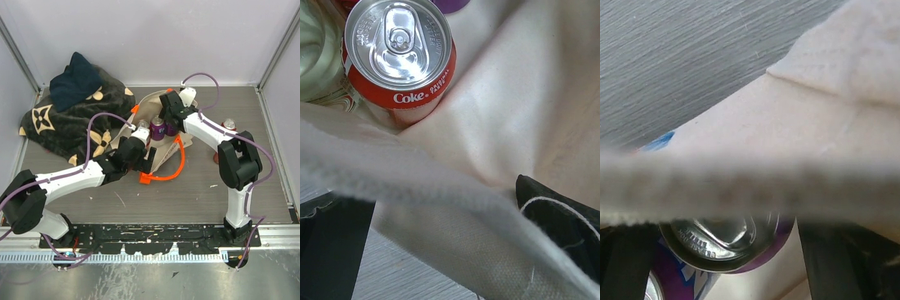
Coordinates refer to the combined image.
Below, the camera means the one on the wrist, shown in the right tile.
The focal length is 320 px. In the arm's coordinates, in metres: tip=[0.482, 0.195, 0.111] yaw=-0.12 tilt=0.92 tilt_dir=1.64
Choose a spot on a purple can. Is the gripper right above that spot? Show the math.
Purple can: pixel (720, 245)
Where the gripper would land: (759, 188)
Gap right in the image ≈ 0.003 m
Gap up in the image ≈ -0.016 m
Image right, in the arm's axes = (cos(yaw), sin(yaw)) = (cos(-0.12), sin(-0.12)) = (0.993, -0.120)
Image up, in the arm's axes = (-sin(yaw), cos(yaw)) = (0.120, 0.993)
Move = gap right · image right + gap up · image up = 0.003 · (0.993, -0.120) + (-0.016) · (0.120, 0.993) = (0.001, -0.016) m
Goal = tip + move = (0.482, 0.195) + (0.001, -0.016) = (0.483, 0.179) m
Length of the move = √(0.001² + (-0.016)²) = 0.016 m
Lined up (within 0.02 m)? 0.016 < 0.02, so yes
